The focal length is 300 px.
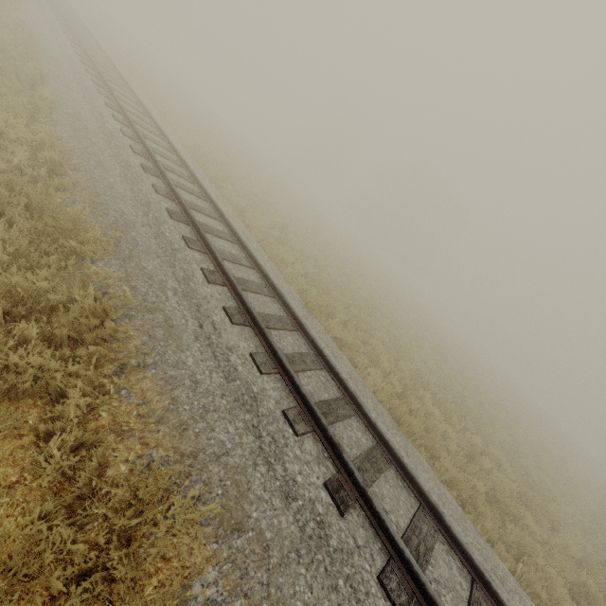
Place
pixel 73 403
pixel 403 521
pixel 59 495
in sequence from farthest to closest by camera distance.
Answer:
pixel 403 521 > pixel 73 403 > pixel 59 495

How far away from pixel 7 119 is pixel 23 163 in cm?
158

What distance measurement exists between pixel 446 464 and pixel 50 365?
8.07 m

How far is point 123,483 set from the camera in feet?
9.77

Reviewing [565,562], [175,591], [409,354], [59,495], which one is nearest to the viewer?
[175,591]

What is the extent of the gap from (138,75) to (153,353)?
78.1ft

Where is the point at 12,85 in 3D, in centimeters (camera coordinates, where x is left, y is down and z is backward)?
(663, -497, -693)

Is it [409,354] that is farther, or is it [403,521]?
[409,354]

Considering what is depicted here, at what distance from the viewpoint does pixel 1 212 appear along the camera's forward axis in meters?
4.40

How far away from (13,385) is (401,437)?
6.75m

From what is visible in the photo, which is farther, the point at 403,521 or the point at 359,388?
the point at 359,388

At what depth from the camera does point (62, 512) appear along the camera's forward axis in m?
2.39

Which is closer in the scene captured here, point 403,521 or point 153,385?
point 153,385

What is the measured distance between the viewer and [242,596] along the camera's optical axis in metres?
2.63

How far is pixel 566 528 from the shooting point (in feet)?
34.8

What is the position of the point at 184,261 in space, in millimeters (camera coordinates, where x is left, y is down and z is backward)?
(2295, -795, -5852)

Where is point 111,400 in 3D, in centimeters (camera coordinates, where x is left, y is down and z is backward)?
(219, 111, -346)

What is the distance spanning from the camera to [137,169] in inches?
302

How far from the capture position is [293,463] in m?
3.90

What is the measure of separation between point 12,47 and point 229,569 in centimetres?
1383
